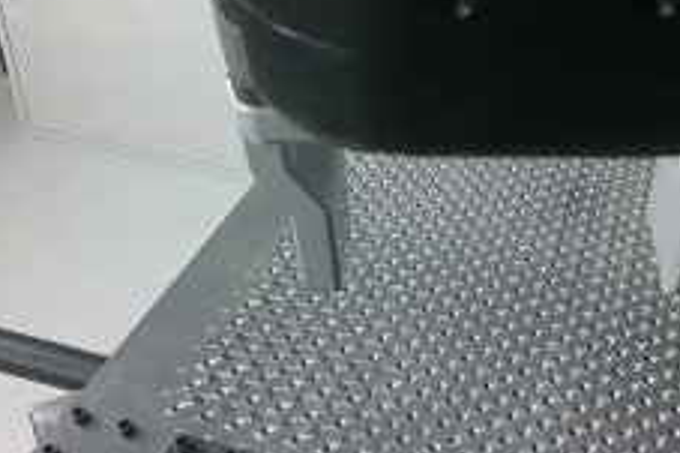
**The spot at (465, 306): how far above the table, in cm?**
0.0

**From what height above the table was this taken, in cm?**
43.8

